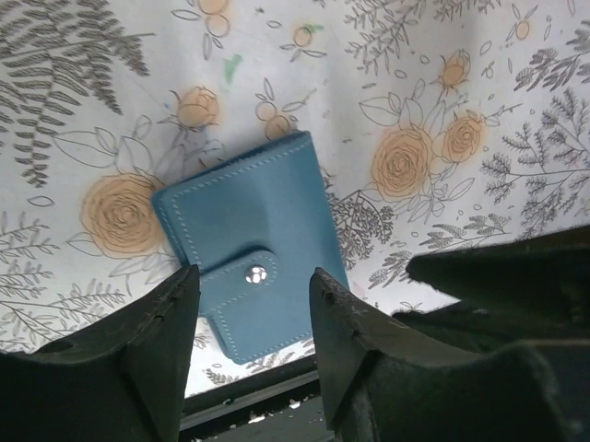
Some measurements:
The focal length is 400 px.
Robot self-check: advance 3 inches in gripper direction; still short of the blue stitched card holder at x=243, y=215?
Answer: No
